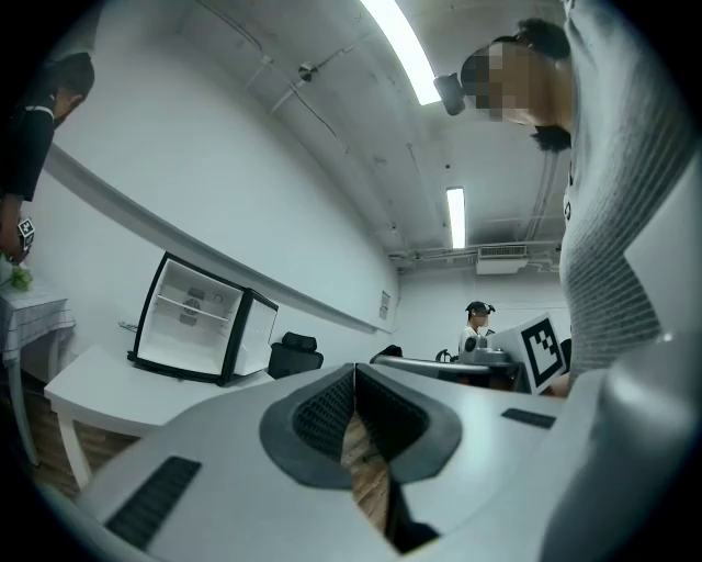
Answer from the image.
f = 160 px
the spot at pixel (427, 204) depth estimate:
258 centimeters
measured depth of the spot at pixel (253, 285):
141 centimeters
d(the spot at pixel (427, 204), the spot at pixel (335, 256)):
184 centimeters
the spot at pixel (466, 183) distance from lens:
204 centimeters
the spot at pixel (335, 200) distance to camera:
229 centimeters
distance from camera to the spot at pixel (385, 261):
364 centimeters
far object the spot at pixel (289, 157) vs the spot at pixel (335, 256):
the spot at pixel (335, 256)
